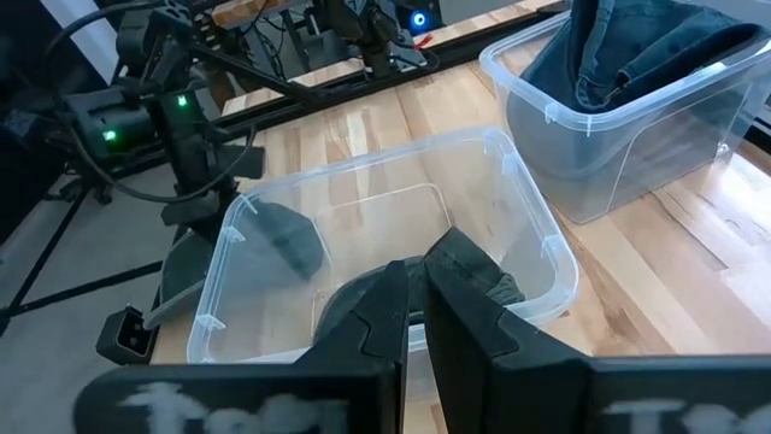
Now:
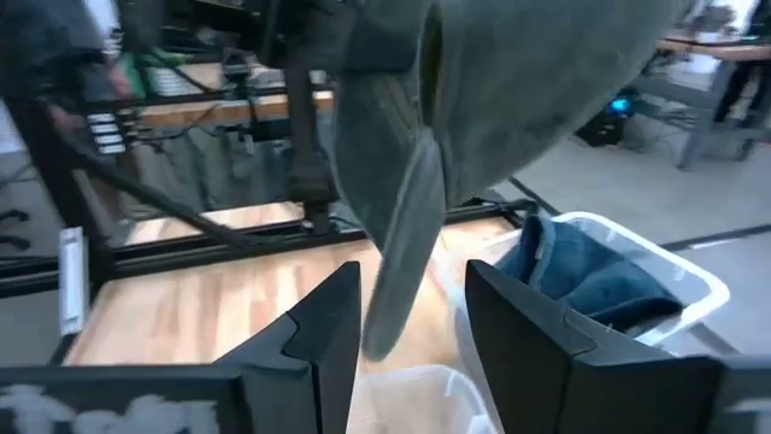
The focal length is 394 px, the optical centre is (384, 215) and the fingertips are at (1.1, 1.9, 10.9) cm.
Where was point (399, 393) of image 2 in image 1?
[443, 154]
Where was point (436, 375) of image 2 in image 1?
[476, 138]
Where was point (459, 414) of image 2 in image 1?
[495, 163]
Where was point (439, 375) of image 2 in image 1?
[477, 135]
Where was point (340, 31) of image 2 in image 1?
out of view
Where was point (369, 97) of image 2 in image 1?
out of view
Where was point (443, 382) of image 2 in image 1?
[482, 143]
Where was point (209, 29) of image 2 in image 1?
out of view
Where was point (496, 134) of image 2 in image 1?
out of view
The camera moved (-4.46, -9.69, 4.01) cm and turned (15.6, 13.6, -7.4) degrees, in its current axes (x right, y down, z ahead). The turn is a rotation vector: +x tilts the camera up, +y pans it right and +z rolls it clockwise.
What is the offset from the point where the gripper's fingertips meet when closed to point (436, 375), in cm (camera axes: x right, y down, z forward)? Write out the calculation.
Same point in image 1: (476, 138)
Lens distortion: small
With the camera's turn undone = (476, 138) rotated by (-15.6, -13.6, 7.4) degrees = (382, 253)
Shift in y = 253 - 375 = -122 px
Pixels from centre = 253 - 215 = 38 px
Depth = (focal length * move down - pixels from centre * move ahead) / shift = (394 * (-9.69) - 38 * 4.01) / (-122) = (-3817.86 - 152.38) / (-122) = -3970.24 / (-122) = 32.5 cm
Right of the camera: about 4.4 cm
Down from the camera: about 13.3 cm
From the fingertips = (right, down, depth) - fingertips = (4.4, 13.3, 32.5) - (1.1, 1.9, 10.9) = (3.3, 11.4, 21.6) cm
Would the fingertips close on that exact spot? no
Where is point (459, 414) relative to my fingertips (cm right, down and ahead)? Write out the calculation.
Same point in image 1: (495, 163)
Lens distortion: small
With the camera's turn undone = (495, 163) rotated by (-15.6, -13.6, 7.4) degrees = (397, 279)
Shift in y = 279 - 414 = -135 px
Pixels from centre = 279 - 215 = 64 px
Depth = (focal length * move down - pixels from centre * move ahead) / shift = (394 * (-9.69) - 64 * 4.01) / (-135) = (-3817.86 - 256.64) / (-135) = -4074.5 / (-135) = 30.2 cm
Right of the camera: about 5.8 cm
Down from the camera: about 15.4 cm
From the fingertips = (right, down, depth) - fingertips = (5.8, 15.4, 30.2) - (1.1, 1.9, 10.9) = (4.7, 13.5, 19.3) cm
Would the fingertips close on that exact spot? no
